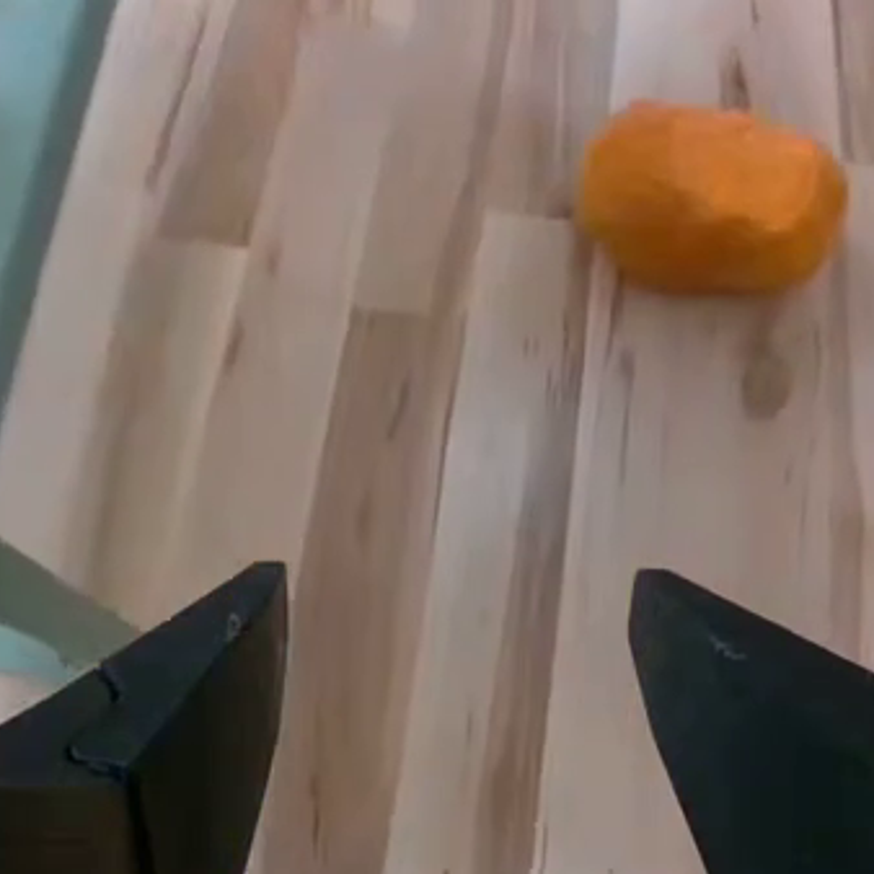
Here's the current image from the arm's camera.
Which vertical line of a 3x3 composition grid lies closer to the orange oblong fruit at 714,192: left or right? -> Right.
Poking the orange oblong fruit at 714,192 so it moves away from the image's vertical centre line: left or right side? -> Left.
